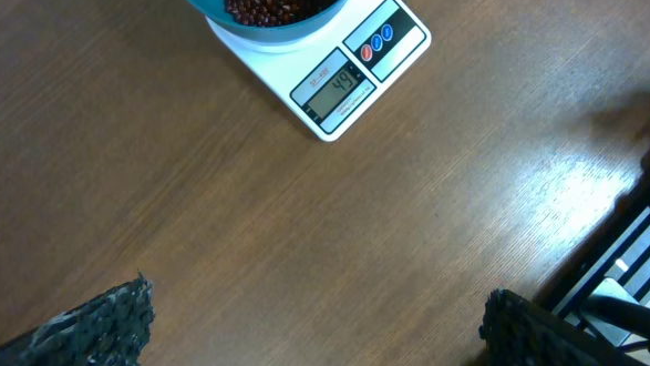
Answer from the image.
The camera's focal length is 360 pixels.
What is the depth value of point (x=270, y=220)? Approximately 0.358m.
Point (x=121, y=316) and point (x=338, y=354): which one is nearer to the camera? Point (x=121, y=316).
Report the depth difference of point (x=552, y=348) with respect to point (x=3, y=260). Approximately -0.280m.
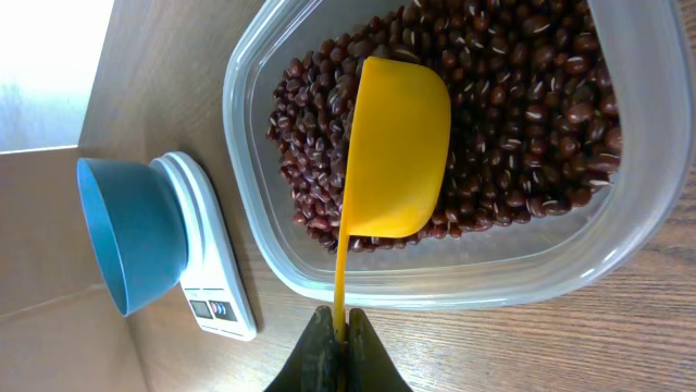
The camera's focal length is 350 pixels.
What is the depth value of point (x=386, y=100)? Approximately 0.110m.
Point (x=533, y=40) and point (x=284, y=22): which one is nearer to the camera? Point (x=533, y=40).
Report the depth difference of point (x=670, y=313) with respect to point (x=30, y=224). Approximately -0.820m.
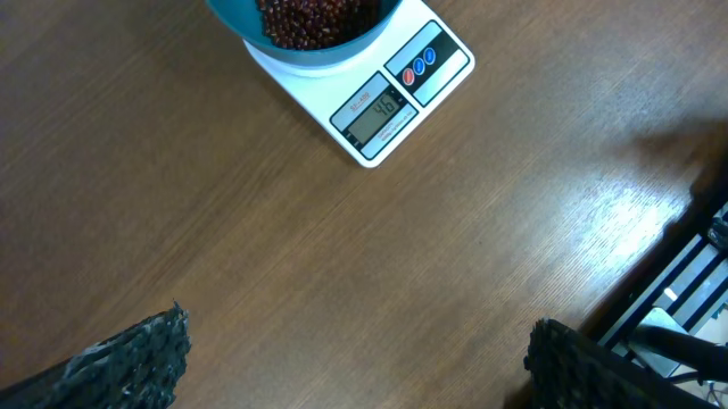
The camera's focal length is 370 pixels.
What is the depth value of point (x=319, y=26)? Approximately 0.324m.
